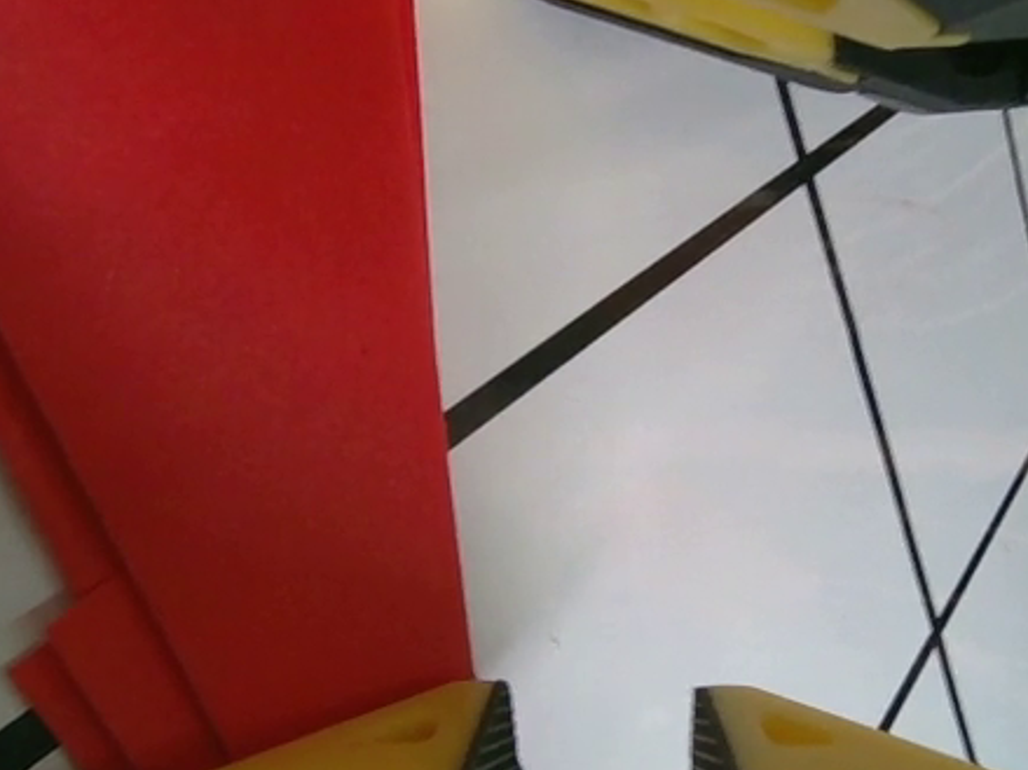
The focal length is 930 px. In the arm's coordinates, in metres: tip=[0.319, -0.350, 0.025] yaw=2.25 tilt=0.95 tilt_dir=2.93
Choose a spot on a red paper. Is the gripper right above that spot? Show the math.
Red paper: at (172, 291)
Going straight down, the gripper lands at: (495, 698)
Offset right in the picture ≈ -0.038 m
Offset up in the picture ≈ 0.042 m
Picture right, in the arm's axes = (cos(yaw), sin(yaw)) = (cos(2.25), sin(2.25)) = (-0.628, 0.778)
Picture up, in the arm's axes = (-sin(yaw), cos(yaw)) = (-0.778, -0.628)
Move = offset right × picture right + offset up × picture up = -0.038 × (-0.628, 0.778) + 0.042 × (-0.778, -0.628) = (-0.009, -0.056) m
Target = tip + move = (0.319, -0.350) + (-0.009, -0.056) = (0.310, -0.406) m
Distance to move = √((-0.009)² + (-0.056)²) = 0.057 m
Lined up (within 0.02 m)? 0.057 ≥ 0.02, so no
